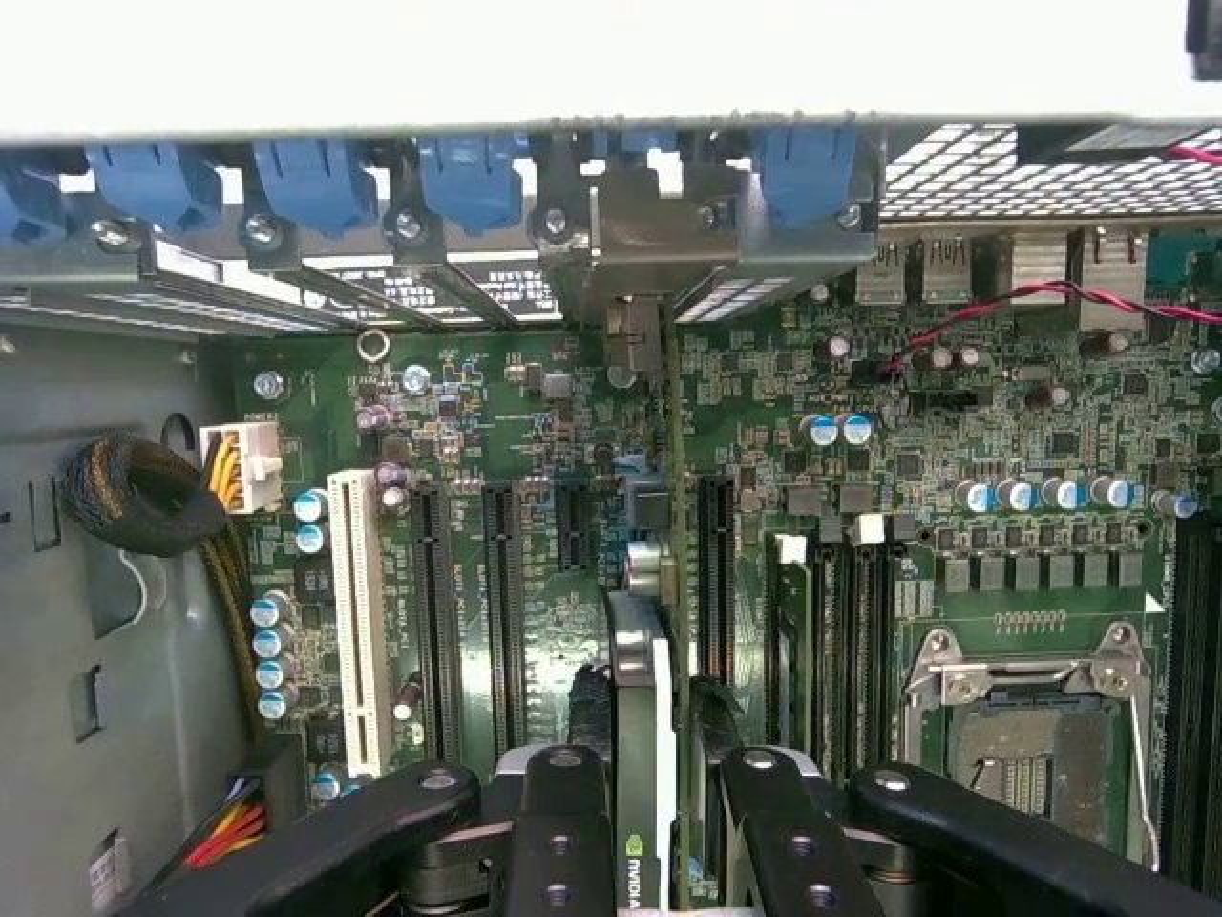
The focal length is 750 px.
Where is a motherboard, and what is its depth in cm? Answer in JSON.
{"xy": [913, 564], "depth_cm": 22.1}
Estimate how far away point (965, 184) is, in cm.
14.7
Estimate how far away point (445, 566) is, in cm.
21.7
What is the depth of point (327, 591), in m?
0.22
